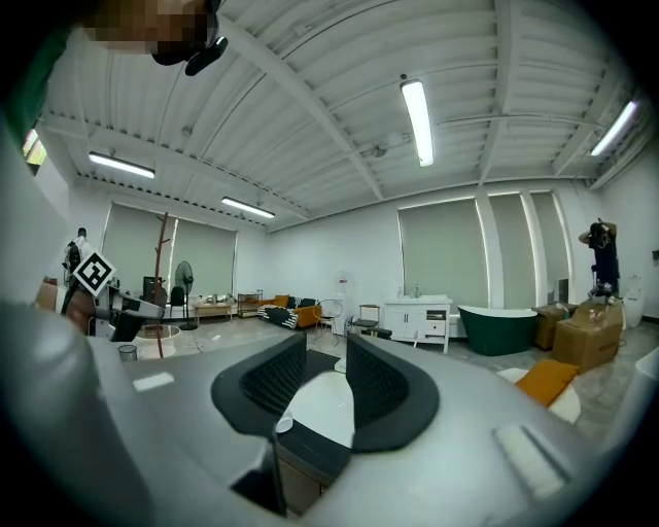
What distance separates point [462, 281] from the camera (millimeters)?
approx. 2112mm
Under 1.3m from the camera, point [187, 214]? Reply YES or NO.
NO
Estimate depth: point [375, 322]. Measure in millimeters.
approx. 2300mm
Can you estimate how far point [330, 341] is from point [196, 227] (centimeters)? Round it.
approx. 407cm
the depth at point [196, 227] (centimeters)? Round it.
approx. 325cm
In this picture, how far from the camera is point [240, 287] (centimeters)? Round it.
approx. 399cm
